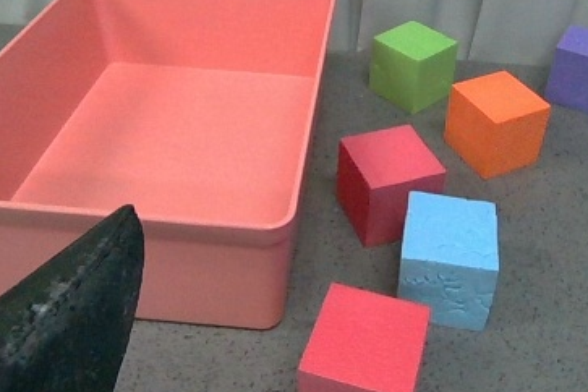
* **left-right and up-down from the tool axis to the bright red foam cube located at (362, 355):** Left: 0.3cm and down: 20.9cm.
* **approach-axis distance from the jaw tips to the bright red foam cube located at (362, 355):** 14.8cm.
